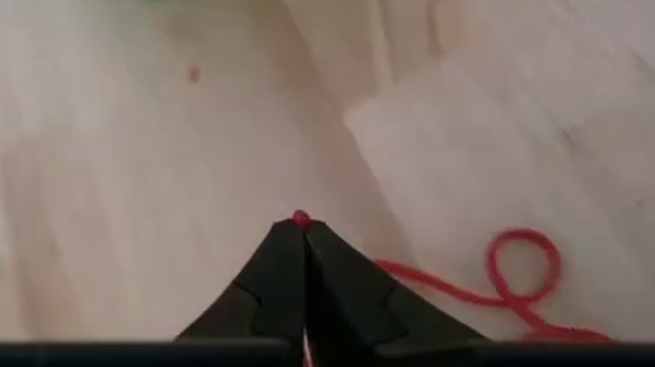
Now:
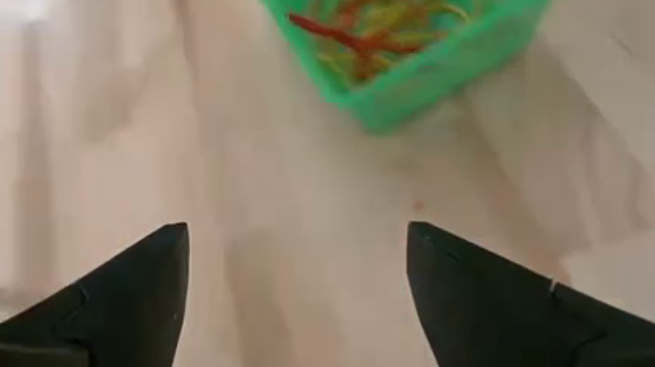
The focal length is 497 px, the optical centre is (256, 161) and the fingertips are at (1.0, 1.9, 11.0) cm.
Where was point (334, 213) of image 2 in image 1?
[106, 98]
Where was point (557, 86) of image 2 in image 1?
out of view
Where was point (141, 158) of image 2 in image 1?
out of view
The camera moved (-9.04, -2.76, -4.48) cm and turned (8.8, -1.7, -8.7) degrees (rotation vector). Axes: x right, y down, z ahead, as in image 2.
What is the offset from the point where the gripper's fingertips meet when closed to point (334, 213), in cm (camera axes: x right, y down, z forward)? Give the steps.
Same point in image 1: (106, 98)
Lens distortion: small
Corrected for the turn = (106, 98) rotated by (-8.8, 1.7, 8.7) degrees = (129, 154)
Parallax in x = 129 - 334 = -205 px
Pixels from centre = 129 - 256 = -127 px
Depth = (focal length * move right - pixels from centre * move ahead) / parallax = (497 * (-9.04) - (-127) * (-4.48)) / (-205) = (-4492.88 - 568.96) / (-205) = -5061.84 / (-205) = 24.7 cm
Right of the camera = (x - centre x) * depth / focal length = (334 - 256) * 24.7 / 497 = 3.9 cm
Down from the camera = (y - centre y) * depth / focal length = (213 - 161) * 24.7 / 497 = 2.6 cm
From the fingertips = (right, down, depth) - fingertips = (3.9, 2.6, 24.7) - (1.0, 1.9, 11.0) = (2.9, 0.7, 13.7) cm
Between the fingers? no
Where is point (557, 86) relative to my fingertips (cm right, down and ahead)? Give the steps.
Same point in image 1: out of view, so can't triangulate
Estimated depth ≈ 22.9 cm
Right of the camera = (x - centre x) * depth / focal length = (557 - 256) * 22.9 / 497 = 13.9 cm
Down from the camera = (y - centre y) * depth / focal length = (86 - 161) * 22.9 / 497 = -3.5 cm
From the fingertips = (right, down, depth) - fingertips = (13.9, -3.5, 22.9) - (1.0, 1.9, 11.0) = (12.9, -5.4, 11.9) cm
Between the fingers? no
